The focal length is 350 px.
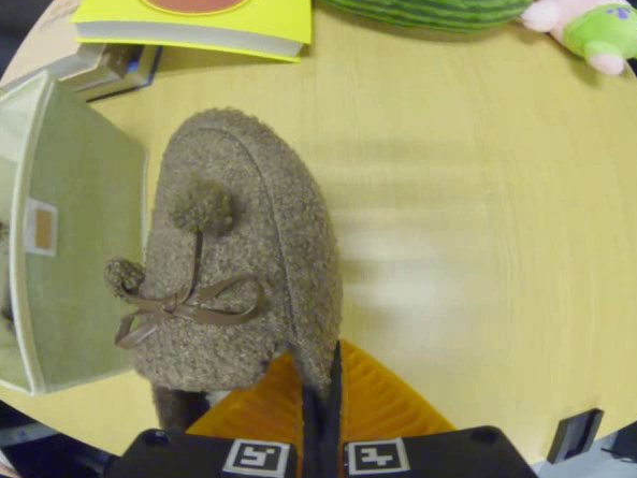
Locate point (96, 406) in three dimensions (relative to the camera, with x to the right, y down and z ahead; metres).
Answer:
(-0.253, 0.231, 0.288)

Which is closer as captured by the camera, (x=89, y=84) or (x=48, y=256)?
(x=48, y=256)

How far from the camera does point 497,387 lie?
0.870ft

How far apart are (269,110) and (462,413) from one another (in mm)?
400

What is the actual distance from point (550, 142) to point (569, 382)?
0.308 metres

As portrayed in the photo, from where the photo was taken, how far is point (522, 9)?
0.255 meters

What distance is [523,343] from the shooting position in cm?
27.3

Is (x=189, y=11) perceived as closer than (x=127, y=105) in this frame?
Yes

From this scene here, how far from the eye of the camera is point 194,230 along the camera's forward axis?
0.113m

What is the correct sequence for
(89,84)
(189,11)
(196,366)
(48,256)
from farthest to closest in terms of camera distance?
(89,84) → (189,11) → (48,256) → (196,366)

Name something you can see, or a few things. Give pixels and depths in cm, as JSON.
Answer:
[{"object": "open cream fabric storage box", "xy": [34, 235], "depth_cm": 17.3}, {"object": "yellow book", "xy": [198, 5], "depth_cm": 27.0}, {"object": "thin ribbon bow", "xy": [236, 315], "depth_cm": 10.5}, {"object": "pale wooden tabletop", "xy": [481, 225], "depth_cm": 30.1}]

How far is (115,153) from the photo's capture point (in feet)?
0.912

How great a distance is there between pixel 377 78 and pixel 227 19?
18.4 centimetres

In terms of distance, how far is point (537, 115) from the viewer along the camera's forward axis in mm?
321

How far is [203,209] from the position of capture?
110 mm

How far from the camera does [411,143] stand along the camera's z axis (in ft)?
1.060

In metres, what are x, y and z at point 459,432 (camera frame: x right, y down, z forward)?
(0.035, 0.058, 0.069)
